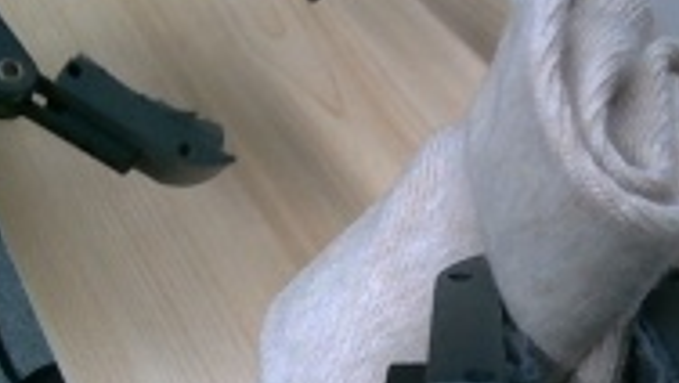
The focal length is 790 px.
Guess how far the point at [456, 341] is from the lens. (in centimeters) 7.4 centimeters
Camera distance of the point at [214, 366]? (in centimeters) 25.1 centimeters
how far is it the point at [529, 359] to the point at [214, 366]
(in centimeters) 18.5 centimeters
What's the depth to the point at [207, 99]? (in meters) 0.311 meters
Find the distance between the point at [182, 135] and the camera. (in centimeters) 18.6 centimeters
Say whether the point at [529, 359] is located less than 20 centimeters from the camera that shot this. yes
